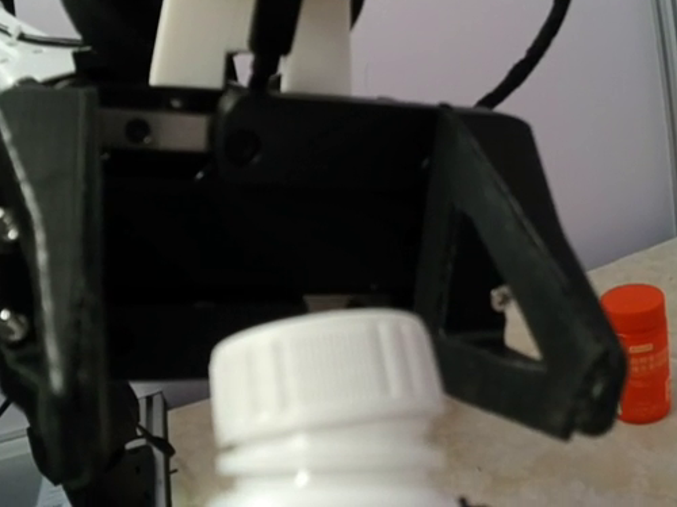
### Does the orange bottle seen at x=635, y=311 come after or before the image centre in a left-to-right scan?
after

### From the camera's angle, does the white cap seen at x=335, y=368 head right if it's pushed at the orange bottle seen at x=635, y=311?
yes

### Would a camera move just long enough to touch the orange bottle seen at x=635, y=311 be too short to touch the white cap seen at x=335, y=368?
no

